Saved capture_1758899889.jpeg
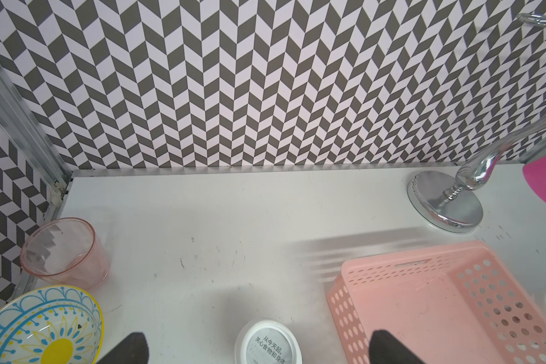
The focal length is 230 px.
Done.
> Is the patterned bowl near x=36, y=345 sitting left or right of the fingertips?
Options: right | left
left
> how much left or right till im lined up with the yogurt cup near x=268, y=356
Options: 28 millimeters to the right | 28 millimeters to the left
28 millimeters to the right
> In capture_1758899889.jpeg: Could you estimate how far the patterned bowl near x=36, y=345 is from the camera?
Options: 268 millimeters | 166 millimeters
268 millimeters
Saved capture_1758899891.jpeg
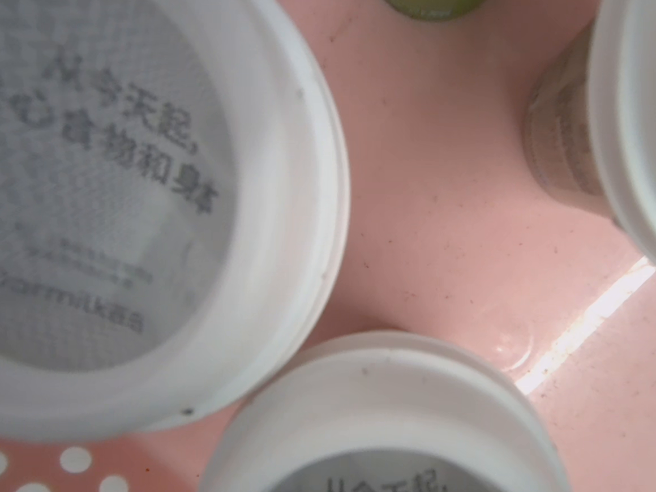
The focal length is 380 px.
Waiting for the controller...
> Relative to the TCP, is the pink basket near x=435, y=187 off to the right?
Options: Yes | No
Yes
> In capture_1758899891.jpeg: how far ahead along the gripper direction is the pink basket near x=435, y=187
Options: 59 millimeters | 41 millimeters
59 millimeters
